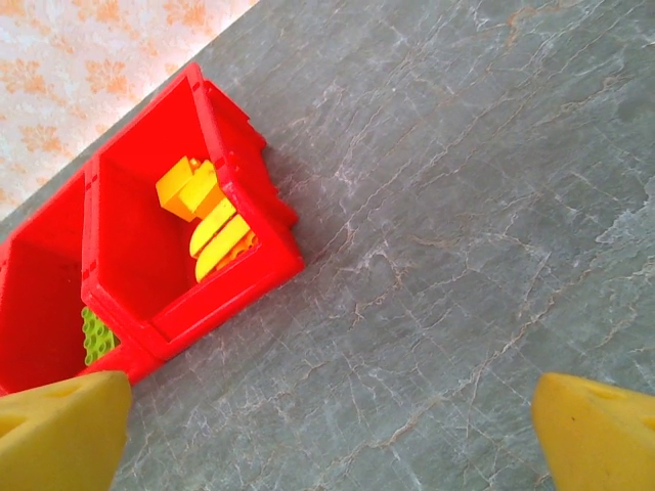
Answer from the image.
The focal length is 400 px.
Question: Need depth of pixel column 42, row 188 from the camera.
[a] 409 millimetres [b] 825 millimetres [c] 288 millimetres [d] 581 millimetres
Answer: d

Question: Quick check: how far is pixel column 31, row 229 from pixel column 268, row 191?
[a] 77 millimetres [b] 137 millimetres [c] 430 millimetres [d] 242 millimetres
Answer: d

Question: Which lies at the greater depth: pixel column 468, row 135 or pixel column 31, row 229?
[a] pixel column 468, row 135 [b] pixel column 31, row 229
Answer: b

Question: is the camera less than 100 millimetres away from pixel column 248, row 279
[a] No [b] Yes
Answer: a

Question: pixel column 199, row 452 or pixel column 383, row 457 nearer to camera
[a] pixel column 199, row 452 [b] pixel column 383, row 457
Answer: b

